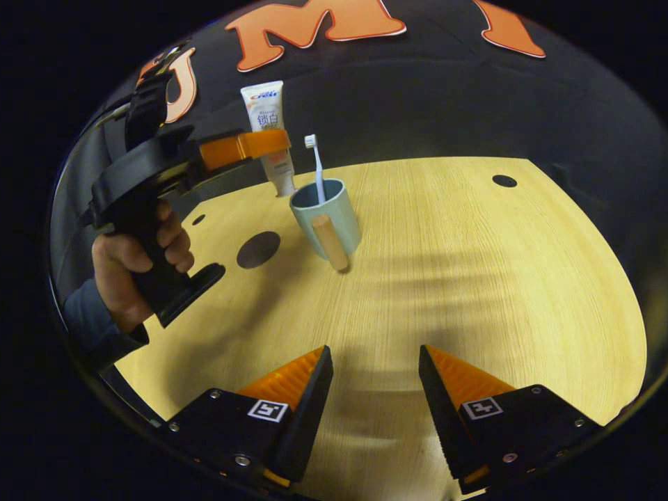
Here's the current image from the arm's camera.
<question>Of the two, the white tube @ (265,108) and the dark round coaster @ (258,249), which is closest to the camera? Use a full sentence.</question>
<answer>Between the white tube @ (265,108) and the dark round coaster @ (258,249), the one that comes first in depth is the white tube.</answer>
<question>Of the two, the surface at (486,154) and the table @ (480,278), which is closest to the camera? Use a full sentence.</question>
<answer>Between the surface at (486,154) and the table @ (480,278), the one that comes first in depth is the table @ (480,278).</answer>
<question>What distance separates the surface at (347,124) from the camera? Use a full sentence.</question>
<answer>In camera coordinates, the surface at (347,124) has a depth of 41.2 cm.</answer>
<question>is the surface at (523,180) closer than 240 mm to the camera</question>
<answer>No</answer>
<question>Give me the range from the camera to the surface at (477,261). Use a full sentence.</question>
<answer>Along the camera's viewing axis, the surface at (477,261) is 23.8 cm out.</answer>
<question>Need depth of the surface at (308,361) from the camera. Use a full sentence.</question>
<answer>The surface at (308,361) is at a depth of 12.3 cm.</answer>
